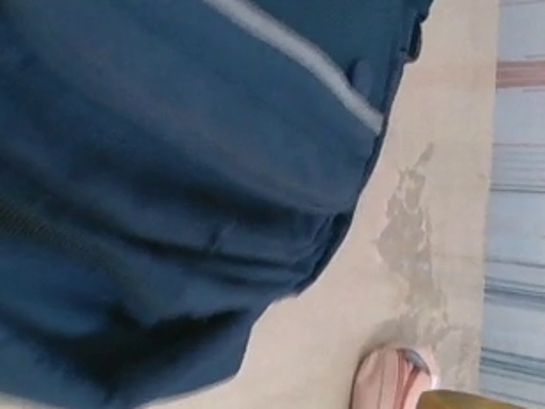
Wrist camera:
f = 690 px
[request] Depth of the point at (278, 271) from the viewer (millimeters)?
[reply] about 286 millimeters
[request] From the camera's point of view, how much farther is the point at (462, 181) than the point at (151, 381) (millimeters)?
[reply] about 403 millimeters
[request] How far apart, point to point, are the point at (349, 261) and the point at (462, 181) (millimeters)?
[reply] about 212 millimeters
